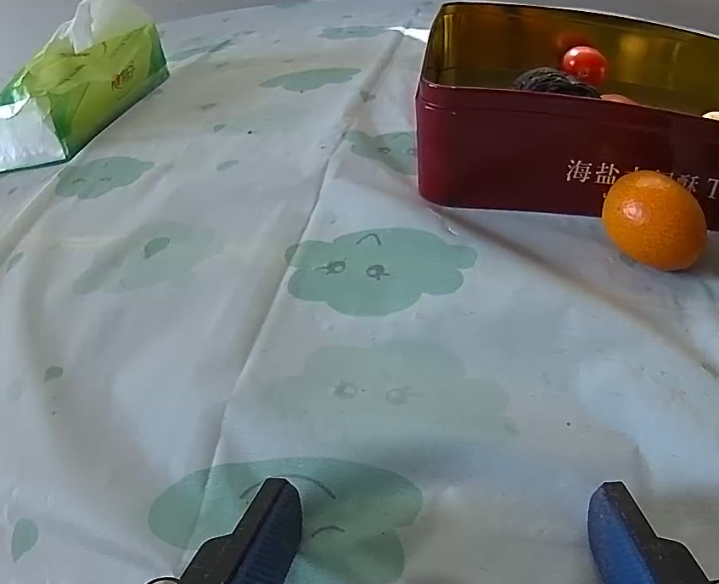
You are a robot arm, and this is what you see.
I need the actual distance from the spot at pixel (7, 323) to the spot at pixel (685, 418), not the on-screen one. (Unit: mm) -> 256 millimetres
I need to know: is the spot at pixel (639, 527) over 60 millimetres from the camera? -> Yes
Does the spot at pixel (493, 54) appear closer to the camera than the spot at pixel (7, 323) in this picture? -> No
